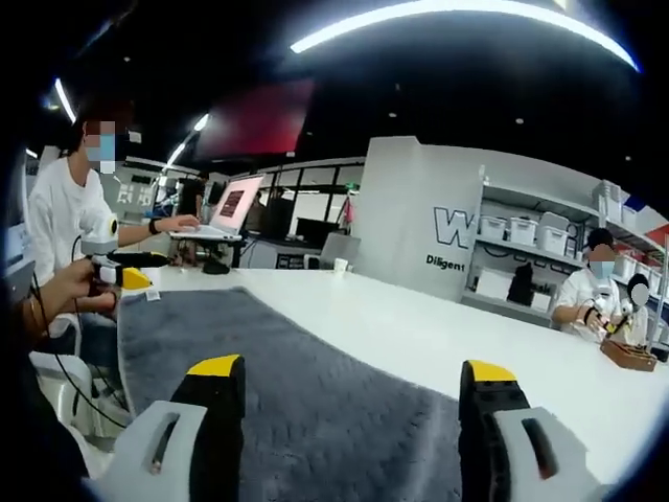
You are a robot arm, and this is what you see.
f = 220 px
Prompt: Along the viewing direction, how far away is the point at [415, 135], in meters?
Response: 2.693 m

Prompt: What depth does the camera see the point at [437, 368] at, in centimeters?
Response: 34.8 cm

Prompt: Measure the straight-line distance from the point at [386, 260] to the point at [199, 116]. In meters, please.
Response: 4.124 m

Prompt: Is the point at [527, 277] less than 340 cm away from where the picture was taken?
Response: Yes

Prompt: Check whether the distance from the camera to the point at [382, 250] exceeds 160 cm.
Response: Yes

